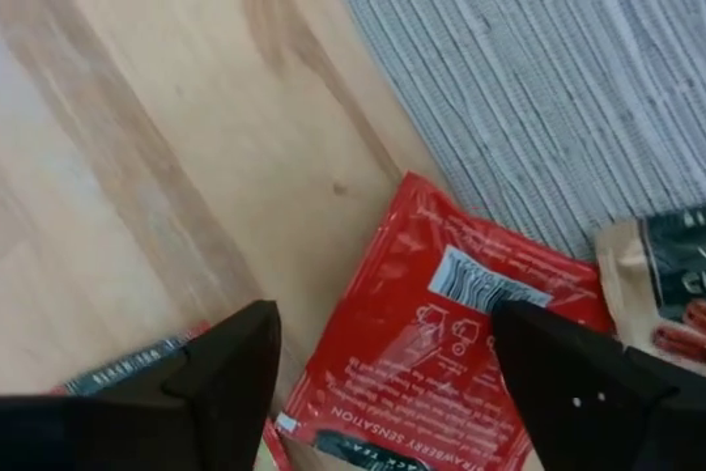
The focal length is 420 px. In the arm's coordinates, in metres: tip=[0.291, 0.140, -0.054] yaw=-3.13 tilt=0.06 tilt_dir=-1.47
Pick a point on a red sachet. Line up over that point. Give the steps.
Red sachet: at (400, 404)
Spot straight below the gripper: (391, 308)
Offset right in the picture ≈ 0.003 m
Offset up in the picture ≈ -0.023 m
Picture right, in the arm's axes = (cos(yaw), sin(yaw)) = (cos(-3.13), sin(-3.13)) = (-1.000, -0.012)
Picture up, in the arm's axes = (-sin(yaw), cos(yaw)) = (0.012, -1.000)
Move = offset right × picture right + offset up × picture up = 0.003 × (-1.000, -0.012) + (-0.023) × (0.012, -1.000) = (-0.003, 0.023) m
New position = tip + move = (0.291, 0.140) + (-0.003, 0.023) = (0.288, 0.163) m
Distance to move = √((-0.003)² + 0.023²) = 0.023 m
Lined up already (within 0.02 m)? 0.023 ≥ 0.02, so no
